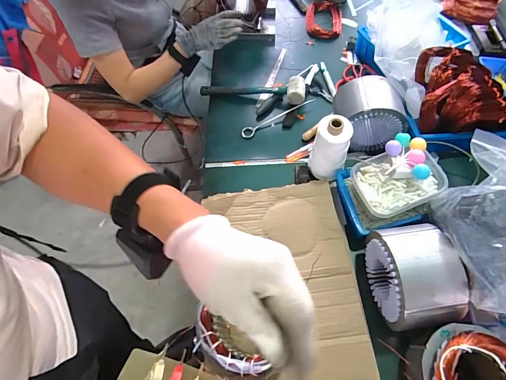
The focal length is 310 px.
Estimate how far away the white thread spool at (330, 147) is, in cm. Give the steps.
Endpoints: (339, 114), (322, 180)
Real size ≈ 14.2 cm
Apparent size = √((339 - 322)² + (180 - 114)²) = 68 px
Depth = focal length · real size / apparent size = 310 · 14.2 / 68 = 64.7 cm
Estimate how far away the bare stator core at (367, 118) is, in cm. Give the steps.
Endpoints: (352, 79), (383, 151)
Real size ≈ 18.3 cm
Apparent size = √((383 - 352)² + (151 - 79)²) = 78 px
Depth = focal length · real size / apparent size = 310 · 18.3 / 78 = 72.7 cm
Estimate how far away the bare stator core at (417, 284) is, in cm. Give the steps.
Endpoints: (416, 224), (416, 328)
Real size ≈ 18.0 cm
Apparent size = 328 - 224 = 104 px
Depth = focal length · real size / apparent size = 310 · 18.0 / 104 = 53.7 cm
